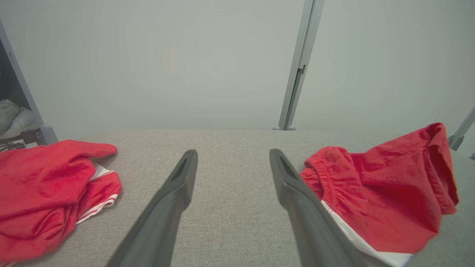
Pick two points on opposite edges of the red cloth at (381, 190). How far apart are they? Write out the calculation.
Physical size ≈ 15.3 cm
Endpoints: (372, 148), (394, 251)
Apparent size = sqrt((394 - 372)^2 + (251 - 148)^2) = 105 px
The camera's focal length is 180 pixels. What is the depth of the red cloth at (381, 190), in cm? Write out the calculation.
Depth = focal length * physical size / apparent size = 180 * 15.3 / 105 = 26.2 cm
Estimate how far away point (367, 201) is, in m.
0.244
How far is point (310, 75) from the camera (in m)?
0.731
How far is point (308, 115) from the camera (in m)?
0.827
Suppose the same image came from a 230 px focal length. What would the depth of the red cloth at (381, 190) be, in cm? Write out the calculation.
Depth = focal length * physical size / apparent size = 230 * 15.3 / 105 = 33.5 cm
